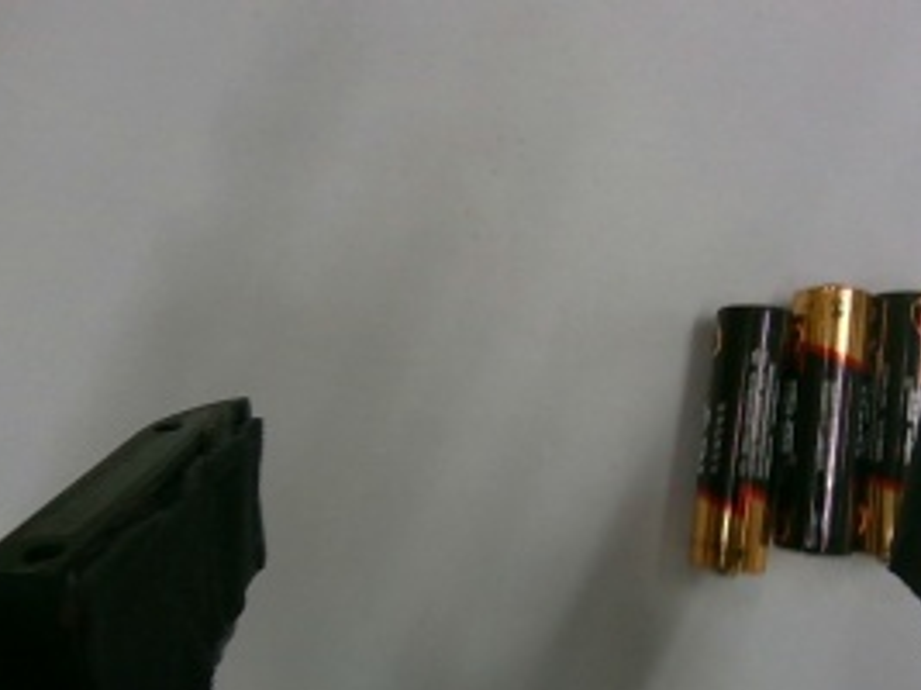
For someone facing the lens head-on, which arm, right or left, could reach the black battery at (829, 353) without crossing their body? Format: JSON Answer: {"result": "left"}
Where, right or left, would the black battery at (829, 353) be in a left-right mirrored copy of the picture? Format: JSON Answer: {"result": "left"}
